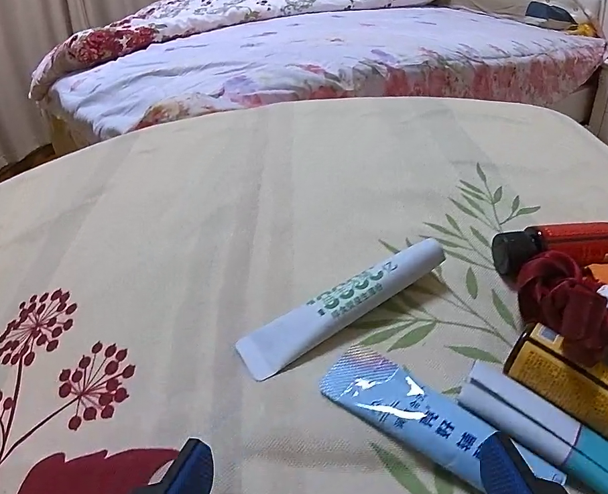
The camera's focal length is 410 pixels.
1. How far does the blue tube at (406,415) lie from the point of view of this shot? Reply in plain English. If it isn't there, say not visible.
4.7 in from the camera.
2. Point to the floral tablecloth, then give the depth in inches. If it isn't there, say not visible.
(139,234), 9.3 in
